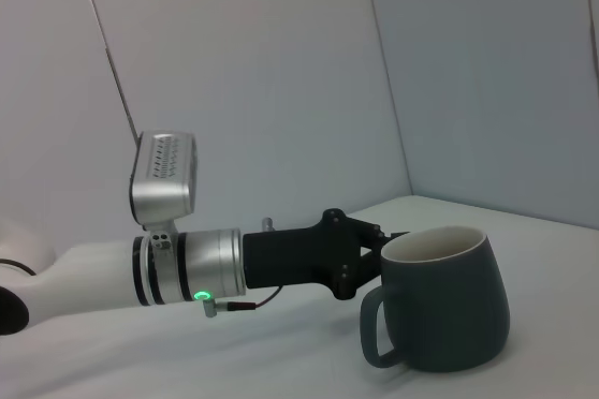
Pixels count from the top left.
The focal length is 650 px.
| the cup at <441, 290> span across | 104 mm. |
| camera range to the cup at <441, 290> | 455 mm. |
